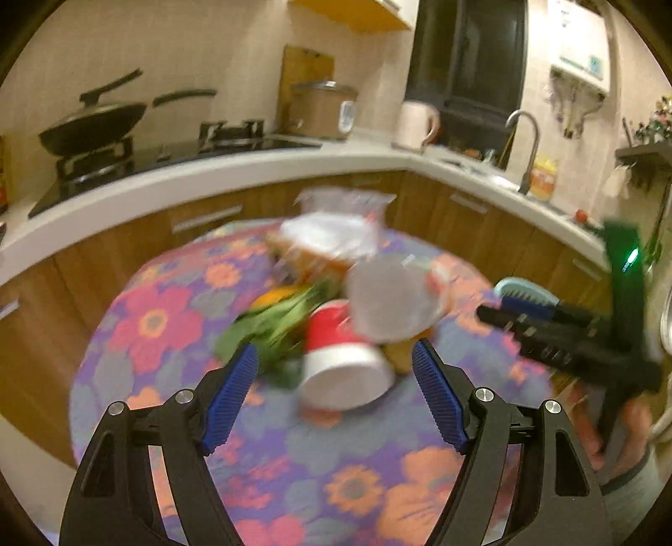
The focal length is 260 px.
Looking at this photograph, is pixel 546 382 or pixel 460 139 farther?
pixel 460 139

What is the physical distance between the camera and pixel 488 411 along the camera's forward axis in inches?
2.45

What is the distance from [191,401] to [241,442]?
0.461 feet

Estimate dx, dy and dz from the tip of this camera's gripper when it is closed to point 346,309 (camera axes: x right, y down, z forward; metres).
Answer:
(0.009, -0.008, 0.089)

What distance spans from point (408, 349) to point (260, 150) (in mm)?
527

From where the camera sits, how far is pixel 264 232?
0.437m

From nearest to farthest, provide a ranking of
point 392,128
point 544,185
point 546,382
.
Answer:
1. point 546,382
2. point 544,185
3. point 392,128

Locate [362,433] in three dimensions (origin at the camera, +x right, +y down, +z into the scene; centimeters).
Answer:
(2.3, 13.1, 18.9)

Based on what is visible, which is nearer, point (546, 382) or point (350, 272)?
point (350, 272)

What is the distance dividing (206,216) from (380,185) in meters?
0.604

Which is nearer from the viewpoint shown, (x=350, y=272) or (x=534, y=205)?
(x=350, y=272)

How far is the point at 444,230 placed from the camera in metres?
0.903

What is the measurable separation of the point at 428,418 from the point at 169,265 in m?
0.391

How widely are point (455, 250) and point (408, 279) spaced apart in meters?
0.839

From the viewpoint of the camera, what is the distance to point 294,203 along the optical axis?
23.29 inches

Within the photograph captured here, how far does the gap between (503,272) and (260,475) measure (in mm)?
943

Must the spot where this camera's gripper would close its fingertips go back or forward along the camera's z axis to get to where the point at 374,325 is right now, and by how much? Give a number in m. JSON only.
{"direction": "forward", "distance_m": 0.058}

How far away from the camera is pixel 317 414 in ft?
0.658

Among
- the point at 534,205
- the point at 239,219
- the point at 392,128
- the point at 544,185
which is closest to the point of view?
the point at 239,219

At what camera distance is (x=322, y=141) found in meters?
0.855

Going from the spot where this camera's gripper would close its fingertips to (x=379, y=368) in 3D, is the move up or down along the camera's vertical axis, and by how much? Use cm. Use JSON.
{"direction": "down", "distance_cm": 3.2}

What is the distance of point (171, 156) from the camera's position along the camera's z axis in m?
0.417

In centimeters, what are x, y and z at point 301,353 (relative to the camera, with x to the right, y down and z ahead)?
(-3.1, 7.0, 22.9)

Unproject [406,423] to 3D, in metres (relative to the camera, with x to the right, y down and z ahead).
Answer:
(0.063, 0.130, 0.198)

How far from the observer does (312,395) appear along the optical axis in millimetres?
185

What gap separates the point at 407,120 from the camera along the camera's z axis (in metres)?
0.968

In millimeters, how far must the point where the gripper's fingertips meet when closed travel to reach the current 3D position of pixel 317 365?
55
